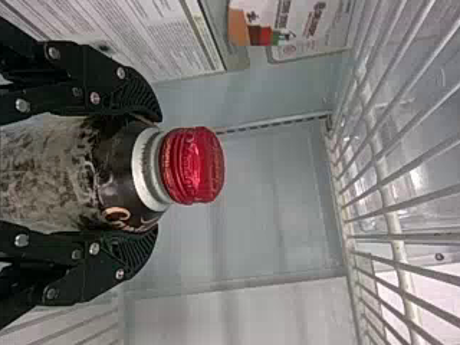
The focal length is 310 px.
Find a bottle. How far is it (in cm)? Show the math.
Pixel: (98, 171)
Endpoints: (112, 118), (112, 229)
Apparent span = 229 - 118 = 111 px
Real span: about 5.0 cm
Distance = focal length * real span / apparent span = 310 * 5.0 / 111 = 14.0 cm
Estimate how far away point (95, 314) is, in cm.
32.7
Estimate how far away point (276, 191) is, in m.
0.40
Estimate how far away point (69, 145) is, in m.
0.14
